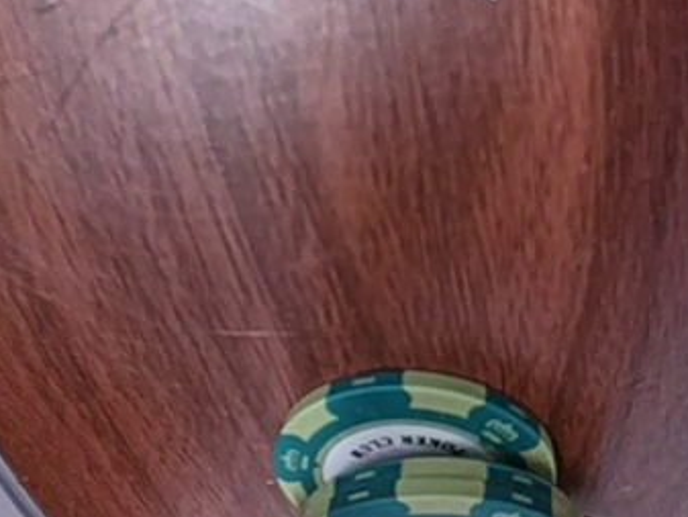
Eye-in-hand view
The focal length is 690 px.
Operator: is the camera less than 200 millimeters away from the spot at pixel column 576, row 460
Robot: Yes.
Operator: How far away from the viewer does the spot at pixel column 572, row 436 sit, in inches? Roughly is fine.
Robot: 3 inches.
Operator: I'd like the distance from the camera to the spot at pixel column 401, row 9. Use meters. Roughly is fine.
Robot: 0.06 meters.
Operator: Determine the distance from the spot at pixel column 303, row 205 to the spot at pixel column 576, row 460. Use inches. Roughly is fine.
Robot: 2 inches.
